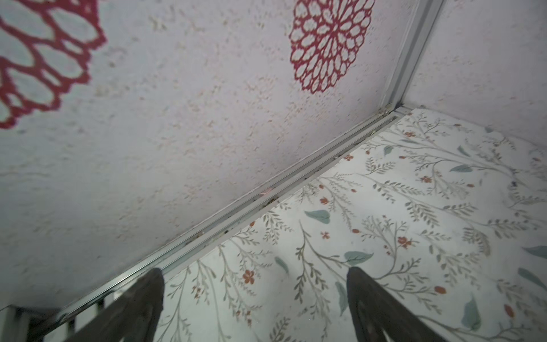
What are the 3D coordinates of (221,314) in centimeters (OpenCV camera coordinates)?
(-3.6, 13.3, 18.8)

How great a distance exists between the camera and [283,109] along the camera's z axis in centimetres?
29.5

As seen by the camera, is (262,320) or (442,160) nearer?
(262,320)

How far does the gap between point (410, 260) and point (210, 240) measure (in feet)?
0.781

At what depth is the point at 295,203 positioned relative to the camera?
0.269 meters

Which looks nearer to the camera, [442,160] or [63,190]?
[63,190]

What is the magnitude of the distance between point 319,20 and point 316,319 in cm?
32.5

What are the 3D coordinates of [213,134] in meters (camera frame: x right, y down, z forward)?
(-0.059, -0.043, 0.251)

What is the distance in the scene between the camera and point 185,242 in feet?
0.927

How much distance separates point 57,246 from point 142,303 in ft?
0.719

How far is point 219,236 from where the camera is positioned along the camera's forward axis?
0.269 meters

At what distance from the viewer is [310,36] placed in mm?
258

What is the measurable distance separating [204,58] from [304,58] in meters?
0.144

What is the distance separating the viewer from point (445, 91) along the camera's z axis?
1.280 feet

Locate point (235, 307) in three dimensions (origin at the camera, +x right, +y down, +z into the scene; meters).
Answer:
(-0.022, 0.129, 0.191)

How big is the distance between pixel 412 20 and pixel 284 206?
0.411 meters

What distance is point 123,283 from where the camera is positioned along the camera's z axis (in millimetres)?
257

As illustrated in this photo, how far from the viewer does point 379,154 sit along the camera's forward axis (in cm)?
31.7

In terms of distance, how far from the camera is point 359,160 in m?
0.312

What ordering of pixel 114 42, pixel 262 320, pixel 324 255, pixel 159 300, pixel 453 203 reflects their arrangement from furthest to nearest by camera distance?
pixel 453 203 → pixel 324 255 → pixel 262 320 → pixel 114 42 → pixel 159 300

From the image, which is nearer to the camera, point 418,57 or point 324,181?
point 324,181

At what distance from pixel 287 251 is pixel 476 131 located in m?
0.393

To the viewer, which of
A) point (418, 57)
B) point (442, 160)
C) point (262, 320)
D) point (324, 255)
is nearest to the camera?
point (262, 320)
